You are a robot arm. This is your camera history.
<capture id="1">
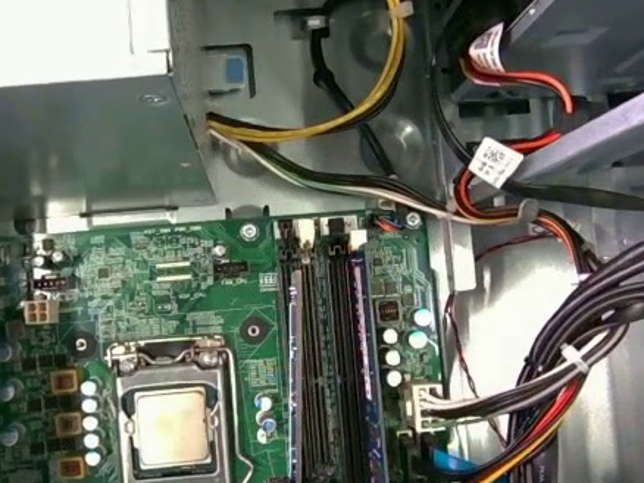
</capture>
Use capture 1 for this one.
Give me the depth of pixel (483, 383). 0.274 m
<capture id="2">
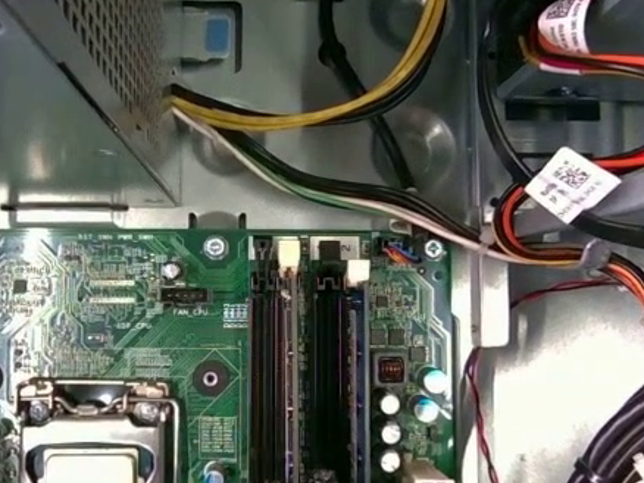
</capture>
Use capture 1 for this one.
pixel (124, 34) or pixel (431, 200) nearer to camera pixel (124, 34)
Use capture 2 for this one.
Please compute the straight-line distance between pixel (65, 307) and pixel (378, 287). 0.104 m
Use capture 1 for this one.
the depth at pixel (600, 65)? 0.250 m
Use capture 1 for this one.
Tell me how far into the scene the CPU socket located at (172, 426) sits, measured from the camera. 0.236 m
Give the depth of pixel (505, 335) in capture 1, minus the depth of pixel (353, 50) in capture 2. 0.063 m
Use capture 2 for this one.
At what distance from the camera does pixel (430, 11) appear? 0.148 m
